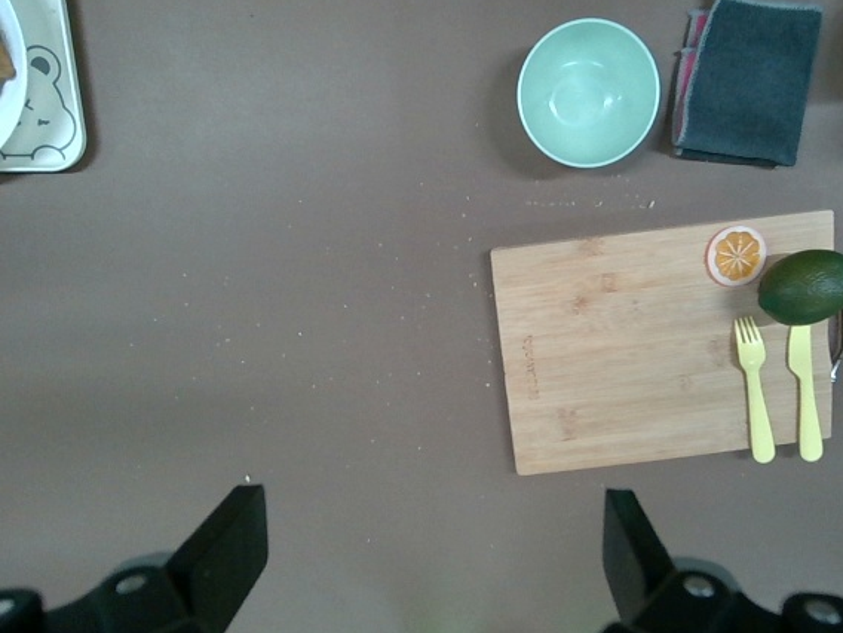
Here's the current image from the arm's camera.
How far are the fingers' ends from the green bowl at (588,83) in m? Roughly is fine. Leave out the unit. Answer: 0.44
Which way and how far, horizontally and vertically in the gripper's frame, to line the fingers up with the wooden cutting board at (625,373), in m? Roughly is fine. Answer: right by 0.16; down by 0.07
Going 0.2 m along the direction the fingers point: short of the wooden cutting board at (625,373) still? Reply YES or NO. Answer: YES.
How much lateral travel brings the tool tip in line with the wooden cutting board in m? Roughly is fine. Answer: right by 0.16
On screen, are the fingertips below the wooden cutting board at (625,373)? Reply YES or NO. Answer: YES.
